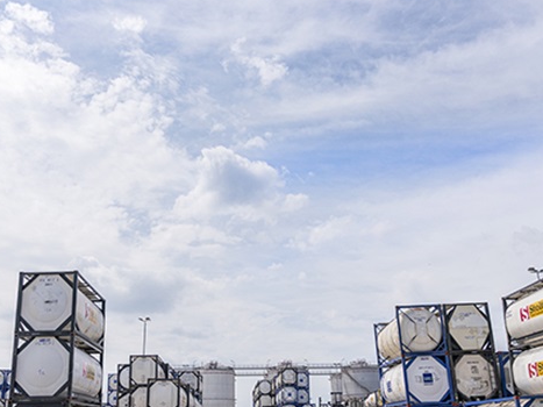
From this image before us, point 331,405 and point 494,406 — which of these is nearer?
point 494,406

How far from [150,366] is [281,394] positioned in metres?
21.9

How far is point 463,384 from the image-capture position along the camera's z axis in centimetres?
2258

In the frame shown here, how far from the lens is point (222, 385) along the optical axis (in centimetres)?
7222

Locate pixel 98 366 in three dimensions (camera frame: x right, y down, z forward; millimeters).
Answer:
(-7045, 6656, 21885)

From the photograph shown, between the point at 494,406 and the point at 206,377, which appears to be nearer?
the point at 494,406

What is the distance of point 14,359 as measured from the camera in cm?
1820

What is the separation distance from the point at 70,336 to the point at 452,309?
15.2 m

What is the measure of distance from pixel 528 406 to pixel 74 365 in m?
14.8

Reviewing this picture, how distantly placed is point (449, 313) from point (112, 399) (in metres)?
39.4

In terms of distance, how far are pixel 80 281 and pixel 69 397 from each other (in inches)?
163

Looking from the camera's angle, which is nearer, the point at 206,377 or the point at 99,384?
the point at 99,384

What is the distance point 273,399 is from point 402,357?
39126mm

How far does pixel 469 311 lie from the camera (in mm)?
23442

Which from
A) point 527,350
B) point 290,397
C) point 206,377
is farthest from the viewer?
point 206,377

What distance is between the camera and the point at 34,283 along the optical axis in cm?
1916

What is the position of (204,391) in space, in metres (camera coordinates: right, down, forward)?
(-8.86, 24.66, 71.38)

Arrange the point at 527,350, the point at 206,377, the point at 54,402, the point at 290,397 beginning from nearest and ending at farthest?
the point at 54,402
the point at 527,350
the point at 290,397
the point at 206,377

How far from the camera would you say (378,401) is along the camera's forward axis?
55785 millimetres

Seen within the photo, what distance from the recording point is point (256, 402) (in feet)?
211

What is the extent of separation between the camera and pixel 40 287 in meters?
19.0

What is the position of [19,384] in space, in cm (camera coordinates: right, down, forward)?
(-856, 614, 1803)

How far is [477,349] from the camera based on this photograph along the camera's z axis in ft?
75.5
